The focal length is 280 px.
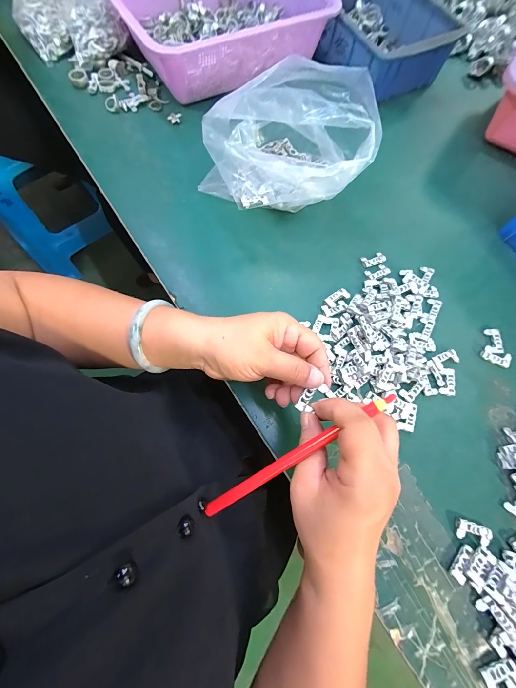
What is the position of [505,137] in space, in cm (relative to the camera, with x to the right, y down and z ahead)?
(37.2, -31.0, 42.0)

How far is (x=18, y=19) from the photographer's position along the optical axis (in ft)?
1.376

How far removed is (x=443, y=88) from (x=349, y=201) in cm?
33.7

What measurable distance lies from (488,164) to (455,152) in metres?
0.054

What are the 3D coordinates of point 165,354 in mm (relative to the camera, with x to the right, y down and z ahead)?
(-82, 9, 246)

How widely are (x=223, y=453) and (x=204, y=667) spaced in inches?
5.91

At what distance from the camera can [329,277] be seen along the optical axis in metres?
0.348

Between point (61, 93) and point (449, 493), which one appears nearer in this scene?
point (449, 493)

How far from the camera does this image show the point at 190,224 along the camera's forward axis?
365mm

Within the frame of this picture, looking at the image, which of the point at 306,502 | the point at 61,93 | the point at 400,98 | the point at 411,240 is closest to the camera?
the point at 306,502

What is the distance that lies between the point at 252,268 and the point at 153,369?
0.177m

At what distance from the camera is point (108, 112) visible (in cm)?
41.0

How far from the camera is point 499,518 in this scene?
269 mm

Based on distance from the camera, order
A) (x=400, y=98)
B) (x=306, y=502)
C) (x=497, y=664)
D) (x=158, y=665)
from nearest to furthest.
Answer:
(x=158, y=665) < (x=306, y=502) < (x=497, y=664) < (x=400, y=98)

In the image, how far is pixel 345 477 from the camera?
0.556 ft

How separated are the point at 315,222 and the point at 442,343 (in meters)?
0.220

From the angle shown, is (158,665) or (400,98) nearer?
(158,665)

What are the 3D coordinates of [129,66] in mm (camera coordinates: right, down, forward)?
(-200, -432, 435)

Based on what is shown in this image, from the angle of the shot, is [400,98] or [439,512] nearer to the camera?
[439,512]

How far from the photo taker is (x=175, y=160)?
1.287 feet

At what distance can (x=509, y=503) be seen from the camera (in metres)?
0.271

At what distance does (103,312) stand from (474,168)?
562 millimetres

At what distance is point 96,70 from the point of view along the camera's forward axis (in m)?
0.427
